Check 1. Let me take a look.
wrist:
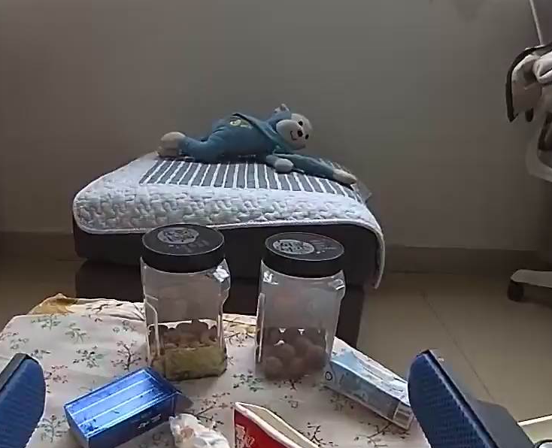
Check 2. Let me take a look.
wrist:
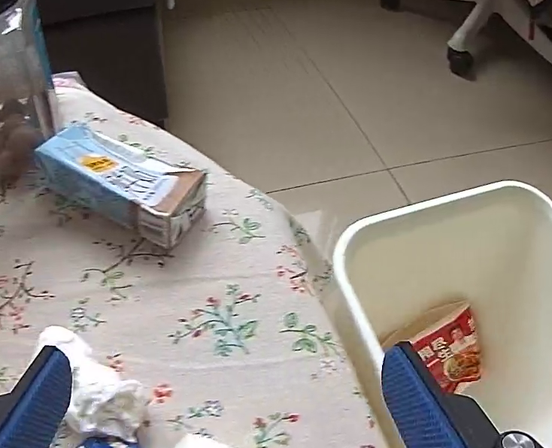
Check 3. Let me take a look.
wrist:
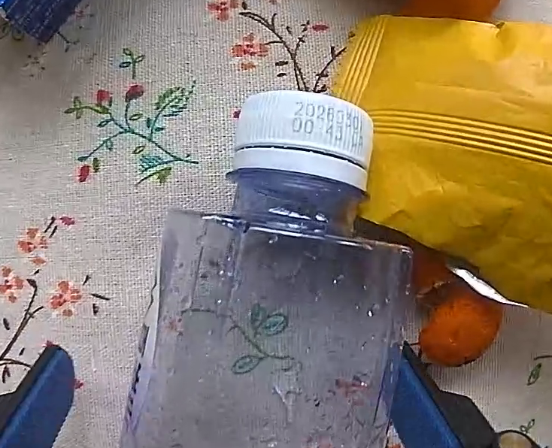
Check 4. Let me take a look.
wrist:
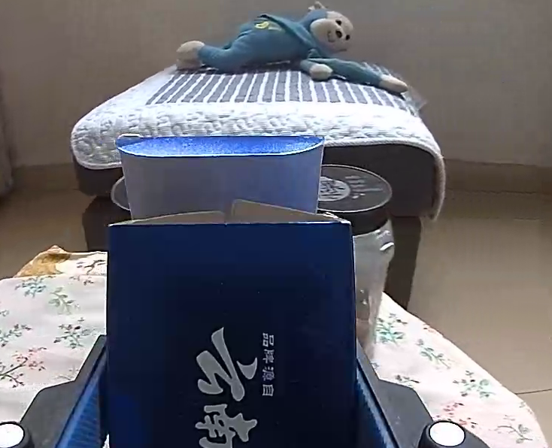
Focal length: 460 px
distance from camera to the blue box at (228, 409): 0.09 metres
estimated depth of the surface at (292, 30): 0.89 metres
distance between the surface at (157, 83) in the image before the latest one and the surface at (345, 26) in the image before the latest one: 0.06 metres
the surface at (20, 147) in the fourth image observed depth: 1.29 metres
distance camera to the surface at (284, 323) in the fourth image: 0.10 metres
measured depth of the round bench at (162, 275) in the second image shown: 0.29 metres
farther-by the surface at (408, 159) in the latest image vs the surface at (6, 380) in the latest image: 0.25 metres
